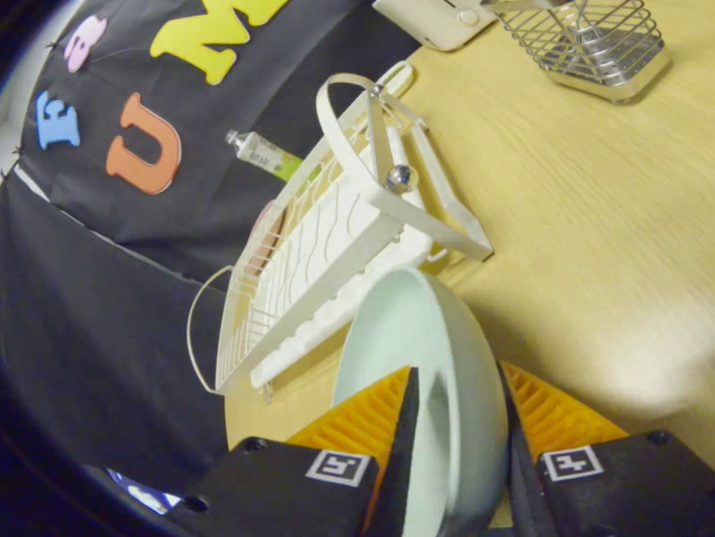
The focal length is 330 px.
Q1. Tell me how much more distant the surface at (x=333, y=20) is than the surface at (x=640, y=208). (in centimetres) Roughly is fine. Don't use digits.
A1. thirty-nine centimetres

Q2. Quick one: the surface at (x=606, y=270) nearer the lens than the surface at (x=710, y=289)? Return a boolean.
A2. false

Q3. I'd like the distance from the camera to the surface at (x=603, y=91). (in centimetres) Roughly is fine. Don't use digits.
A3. thirteen centimetres

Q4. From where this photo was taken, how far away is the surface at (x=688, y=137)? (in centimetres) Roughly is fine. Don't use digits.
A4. nine centimetres

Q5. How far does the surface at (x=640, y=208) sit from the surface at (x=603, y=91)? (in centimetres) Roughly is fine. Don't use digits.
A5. ten centimetres

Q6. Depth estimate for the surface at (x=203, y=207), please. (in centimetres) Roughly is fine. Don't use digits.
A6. ninety-five centimetres

